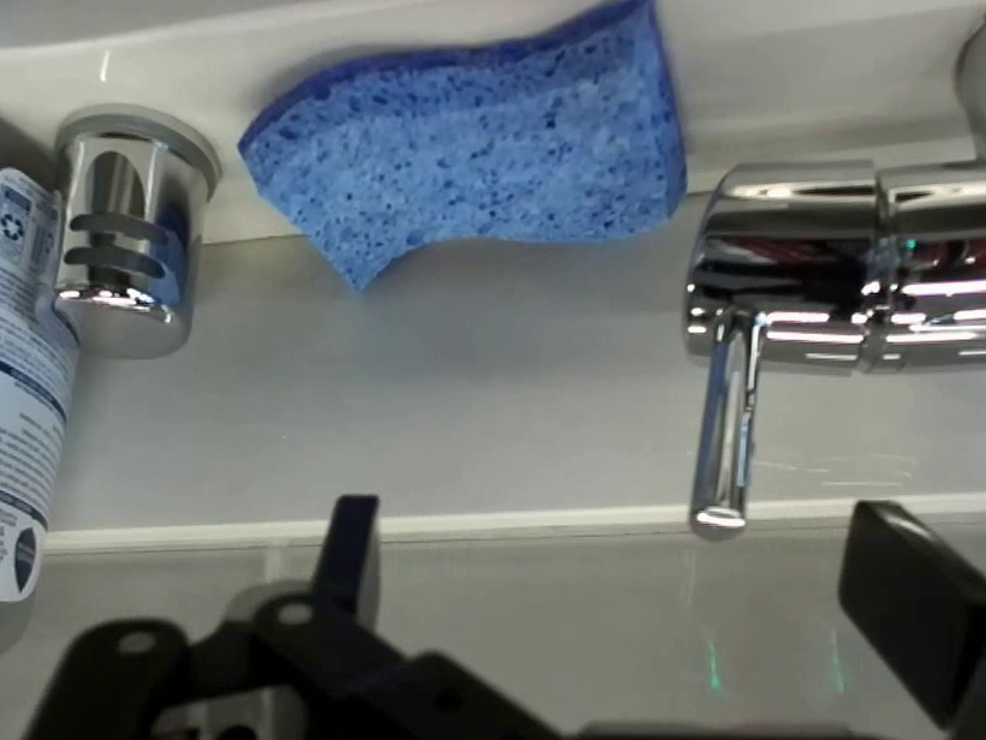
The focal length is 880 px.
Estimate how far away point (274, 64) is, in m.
0.227
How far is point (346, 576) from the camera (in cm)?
12.7
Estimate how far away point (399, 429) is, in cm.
26.9
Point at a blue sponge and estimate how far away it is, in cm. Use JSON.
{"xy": [509, 142], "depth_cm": 22.9}
